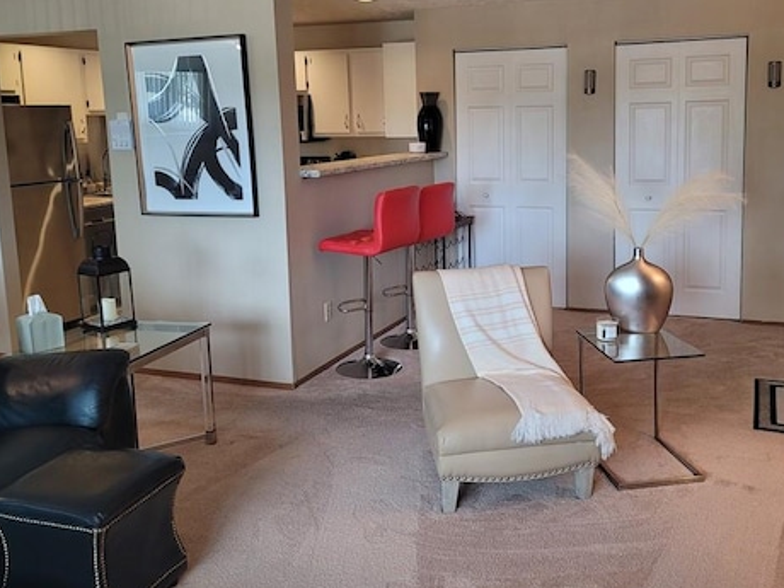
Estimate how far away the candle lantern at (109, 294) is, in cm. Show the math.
Endpoints: (101, 246), (110, 330)
Real size ≈ 37.3 cm
Apparent size = √((110 − 101)² + (330 − 246)²) = 84 px
Focal length ≈ 770 px
Distance = focal length × real size / apparent size = 770 × 37.3 / 84 = 341.9 cm
